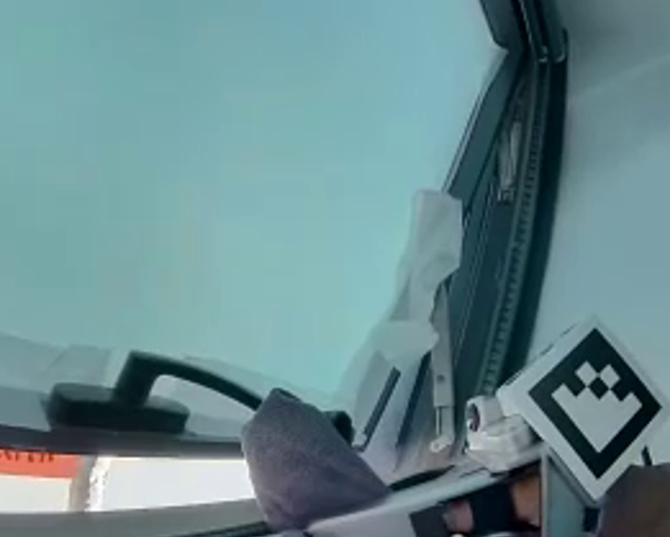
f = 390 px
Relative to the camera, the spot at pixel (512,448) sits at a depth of 6 inches.
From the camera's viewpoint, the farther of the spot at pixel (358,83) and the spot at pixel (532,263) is the spot at pixel (532,263).
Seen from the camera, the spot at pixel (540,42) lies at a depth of 25 inches.
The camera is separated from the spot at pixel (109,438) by 9 inches.
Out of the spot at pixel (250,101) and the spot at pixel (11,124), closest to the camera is the spot at pixel (11,124).
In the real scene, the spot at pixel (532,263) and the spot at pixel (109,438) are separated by 23 inches, point to point.
